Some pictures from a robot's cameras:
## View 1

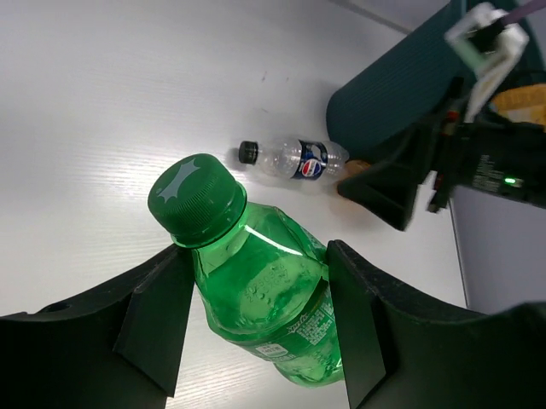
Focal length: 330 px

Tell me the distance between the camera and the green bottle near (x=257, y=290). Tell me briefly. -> The camera is 12.9cm from the green bottle near (x=257, y=290).
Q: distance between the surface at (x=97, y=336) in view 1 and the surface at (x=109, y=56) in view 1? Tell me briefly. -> 39.9cm or so.
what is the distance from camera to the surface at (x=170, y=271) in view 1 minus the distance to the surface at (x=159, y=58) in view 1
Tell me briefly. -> -29.8cm, approximately.
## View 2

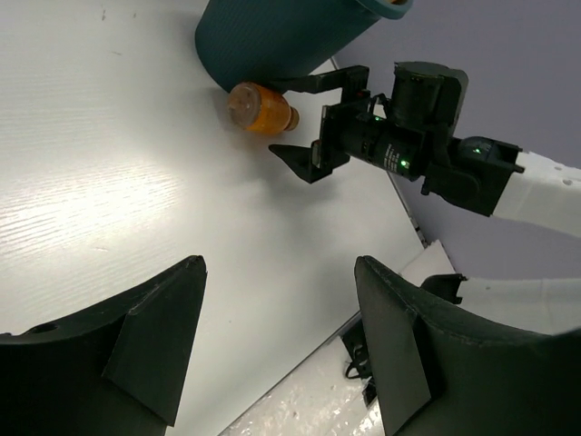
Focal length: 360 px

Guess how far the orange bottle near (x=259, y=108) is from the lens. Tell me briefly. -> Depth: 46.7cm.
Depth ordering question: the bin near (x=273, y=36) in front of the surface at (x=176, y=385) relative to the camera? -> No.
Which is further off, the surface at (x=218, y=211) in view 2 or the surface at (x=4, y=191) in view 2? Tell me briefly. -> My answer is the surface at (x=218, y=211) in view 2.
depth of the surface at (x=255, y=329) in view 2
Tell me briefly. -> 43.6cm, roughly.
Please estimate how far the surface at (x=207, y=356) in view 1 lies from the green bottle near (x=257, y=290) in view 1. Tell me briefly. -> Best guess: 29.8cm.
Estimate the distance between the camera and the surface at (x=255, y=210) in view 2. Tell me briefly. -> I'd estimate 49.6cm.
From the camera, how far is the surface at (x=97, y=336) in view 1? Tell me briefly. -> The depth is 6.7cm.
